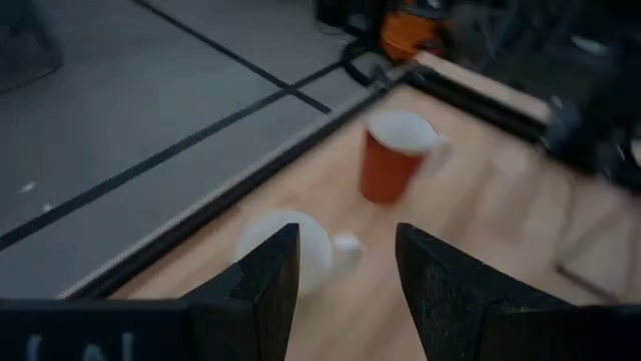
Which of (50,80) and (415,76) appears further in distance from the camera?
(50,80)

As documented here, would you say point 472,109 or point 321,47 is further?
point 321,47

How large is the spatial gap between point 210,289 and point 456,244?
45.3 cm

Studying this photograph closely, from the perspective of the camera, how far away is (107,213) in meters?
1.388

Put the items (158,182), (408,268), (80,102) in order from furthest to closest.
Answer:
(80,102), (158,182), (408,268)

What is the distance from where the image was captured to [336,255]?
304mm

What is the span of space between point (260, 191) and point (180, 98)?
178.6cm

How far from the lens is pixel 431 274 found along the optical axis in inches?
3.12

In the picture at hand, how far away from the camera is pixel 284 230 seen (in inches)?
3.90

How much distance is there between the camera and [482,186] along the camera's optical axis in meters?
0.543

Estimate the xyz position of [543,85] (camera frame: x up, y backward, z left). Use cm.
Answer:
(76.7, -251.4, -172.6)

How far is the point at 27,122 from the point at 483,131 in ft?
7.158

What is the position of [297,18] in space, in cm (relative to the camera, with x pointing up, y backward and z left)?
(154.8, -302.7, 23.3)

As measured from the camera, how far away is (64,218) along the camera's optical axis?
135.4 cm

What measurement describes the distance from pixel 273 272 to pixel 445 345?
4.3cm

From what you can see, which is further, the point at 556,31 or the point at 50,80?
the point at 556,31

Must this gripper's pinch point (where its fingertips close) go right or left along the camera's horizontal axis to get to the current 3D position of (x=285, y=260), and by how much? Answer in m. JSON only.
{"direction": "left", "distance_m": 0.019}

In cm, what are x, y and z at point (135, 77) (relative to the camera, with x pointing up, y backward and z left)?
(69.0, -209.3, 121.7)

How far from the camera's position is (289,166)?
0.528 metres

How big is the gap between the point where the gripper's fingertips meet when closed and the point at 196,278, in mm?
336

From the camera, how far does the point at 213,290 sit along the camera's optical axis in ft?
0.205

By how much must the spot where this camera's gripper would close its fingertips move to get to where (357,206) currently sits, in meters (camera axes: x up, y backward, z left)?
(-0.014, -0.377, -0.041)

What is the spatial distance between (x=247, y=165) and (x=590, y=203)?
1.407m

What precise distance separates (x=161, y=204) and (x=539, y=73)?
115.75 inches

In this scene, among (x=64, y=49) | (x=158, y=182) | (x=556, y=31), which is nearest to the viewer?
(x=158, y=182)

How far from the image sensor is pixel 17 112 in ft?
5.753

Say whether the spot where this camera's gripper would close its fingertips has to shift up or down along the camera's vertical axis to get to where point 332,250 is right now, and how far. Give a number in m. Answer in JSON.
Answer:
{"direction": "down", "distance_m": 0.042}
